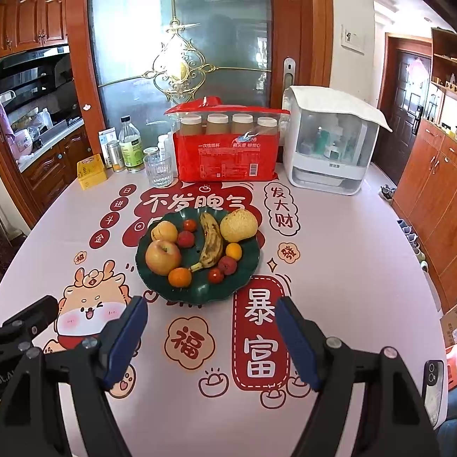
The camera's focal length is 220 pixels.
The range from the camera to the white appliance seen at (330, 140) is 18 inches.
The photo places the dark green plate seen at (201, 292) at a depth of 14 inches.
